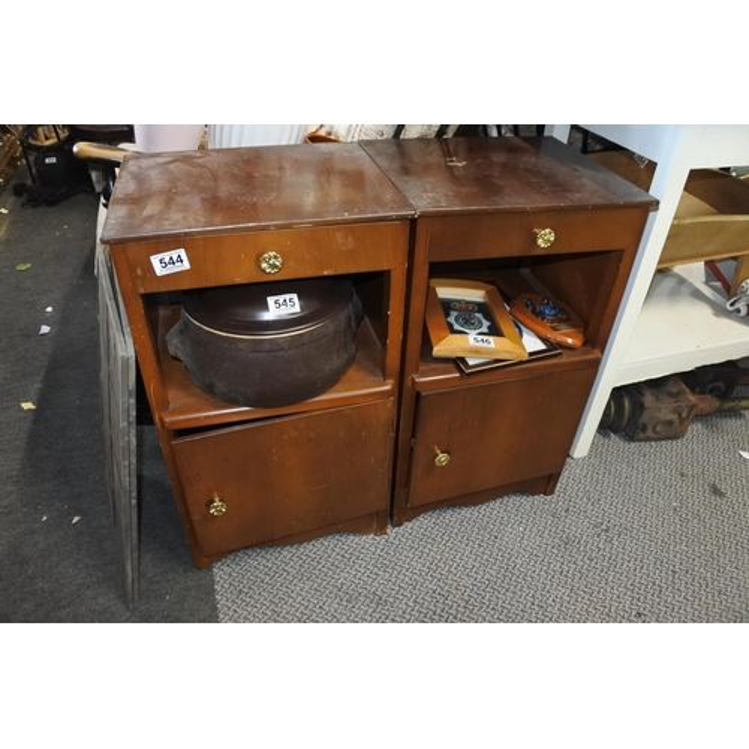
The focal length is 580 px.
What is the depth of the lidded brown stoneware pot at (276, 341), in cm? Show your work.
Edge pixels: (165, 335), (363, 317)
Actual span ≈ 30.9 cm
Span in the image = √((363 - 165)² + (335 - 317)²) = 199 px
Distance = focal length × actual span / span in the image = 580 × 30.9 / 199 = 90.1 cm
